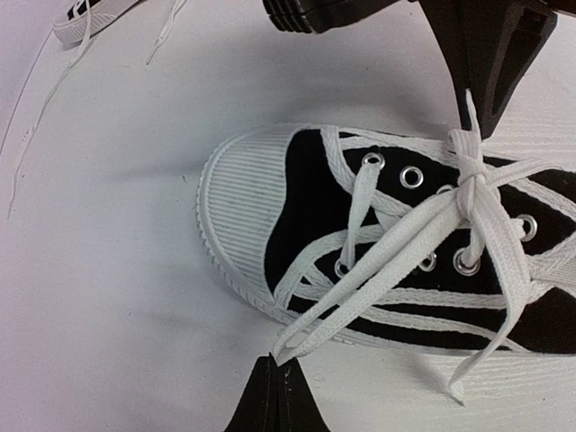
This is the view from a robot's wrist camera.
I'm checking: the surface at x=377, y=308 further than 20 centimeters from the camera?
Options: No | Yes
No
